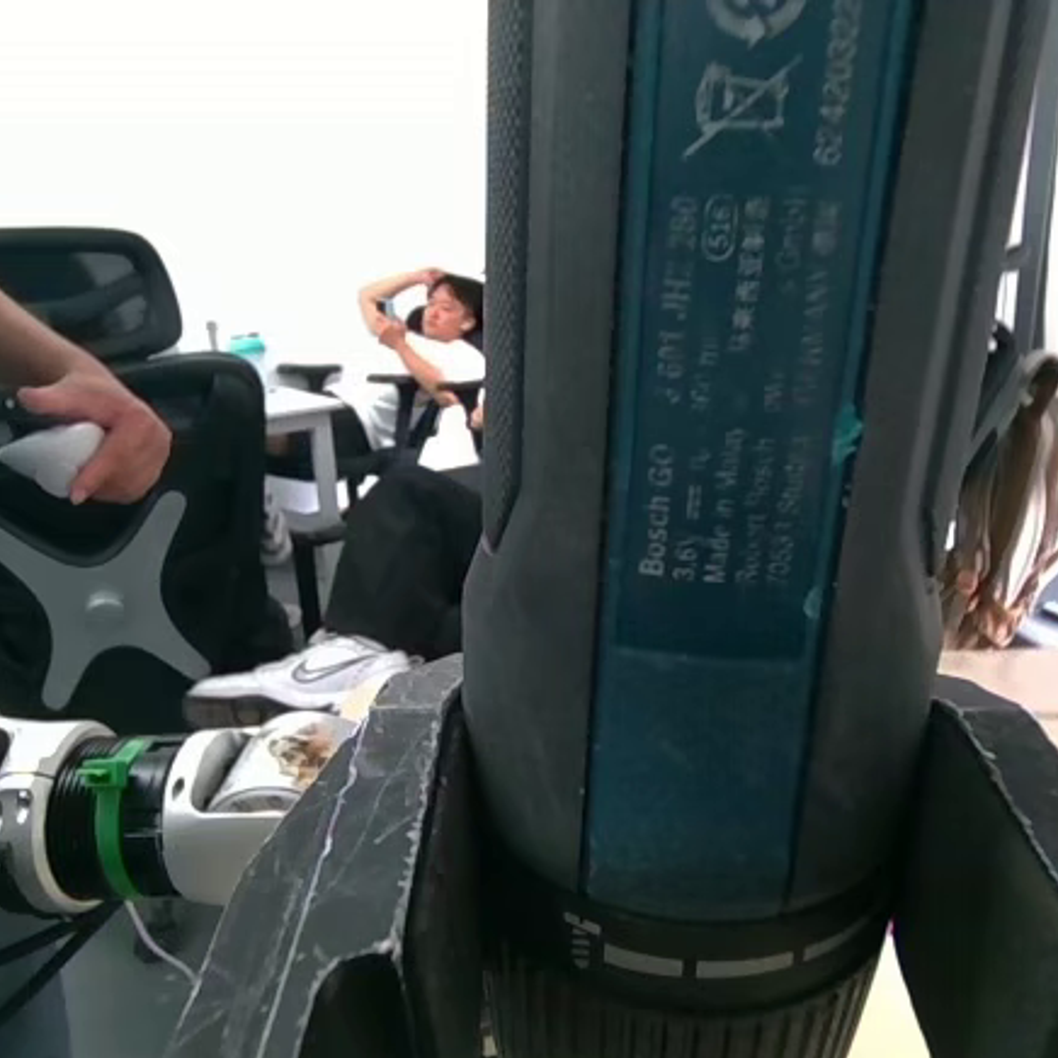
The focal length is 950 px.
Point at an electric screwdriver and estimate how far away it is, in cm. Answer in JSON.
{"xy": [731, 423], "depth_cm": 6.0}
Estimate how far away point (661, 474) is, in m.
0.061
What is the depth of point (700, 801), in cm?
6.8
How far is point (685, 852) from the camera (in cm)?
7.0
